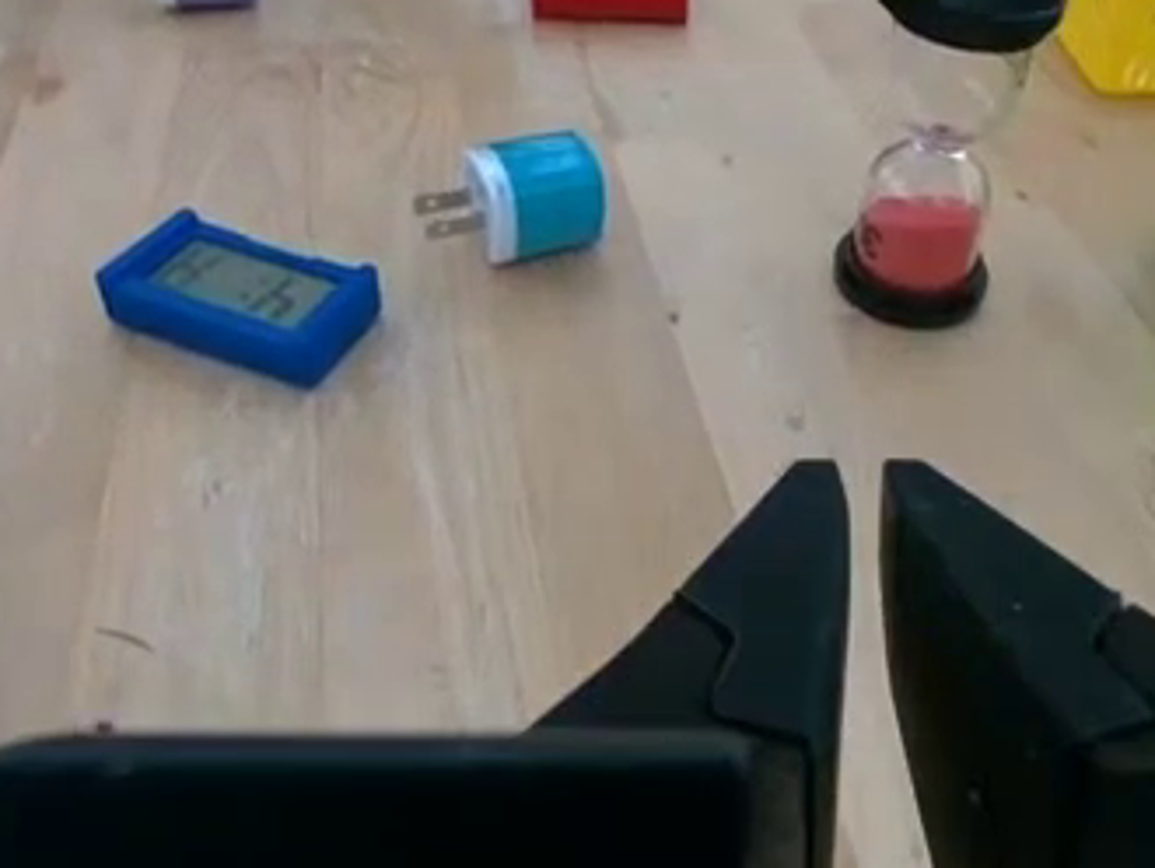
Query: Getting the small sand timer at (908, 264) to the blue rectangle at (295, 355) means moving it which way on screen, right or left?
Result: left
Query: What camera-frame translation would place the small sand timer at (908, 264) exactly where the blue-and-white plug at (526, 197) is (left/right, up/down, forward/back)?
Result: left 4 in, then up 1 in, then back 0 in
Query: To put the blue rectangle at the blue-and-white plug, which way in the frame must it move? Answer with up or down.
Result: up
